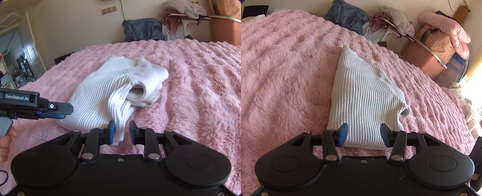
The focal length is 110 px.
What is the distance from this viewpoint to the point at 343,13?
3.332ft

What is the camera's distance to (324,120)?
0.19 metres

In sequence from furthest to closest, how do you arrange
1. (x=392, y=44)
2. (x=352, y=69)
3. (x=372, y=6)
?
(x=392, y=44), (x=372, y=6), (x=352, y=69)

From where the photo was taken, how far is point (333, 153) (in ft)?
0.21

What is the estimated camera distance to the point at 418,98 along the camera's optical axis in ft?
1.52

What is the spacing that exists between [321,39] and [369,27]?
121.1cm

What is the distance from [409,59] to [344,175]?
5.374 feet

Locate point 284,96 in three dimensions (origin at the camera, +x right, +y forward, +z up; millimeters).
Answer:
(-148, 167, 3)

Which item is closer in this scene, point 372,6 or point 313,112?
point 313,112

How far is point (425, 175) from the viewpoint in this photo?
41 millimetres

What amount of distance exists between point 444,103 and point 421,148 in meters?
0.84

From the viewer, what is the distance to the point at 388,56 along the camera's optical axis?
2.368 ft

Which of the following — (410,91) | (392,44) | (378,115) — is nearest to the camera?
(378,115)

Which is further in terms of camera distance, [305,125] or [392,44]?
[392,44]

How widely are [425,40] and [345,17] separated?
1.04 metres

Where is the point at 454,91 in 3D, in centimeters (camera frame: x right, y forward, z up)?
(112.9, 107.9, 8.4)

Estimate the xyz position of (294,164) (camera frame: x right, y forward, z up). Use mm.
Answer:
(-41, 46, -38)

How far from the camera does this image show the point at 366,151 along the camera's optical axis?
7.20 inches

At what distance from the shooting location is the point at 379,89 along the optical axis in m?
0.26

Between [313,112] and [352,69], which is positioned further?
[352,69]

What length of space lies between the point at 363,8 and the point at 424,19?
2.868 ft

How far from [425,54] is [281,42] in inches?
56.15

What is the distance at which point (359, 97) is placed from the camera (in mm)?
216
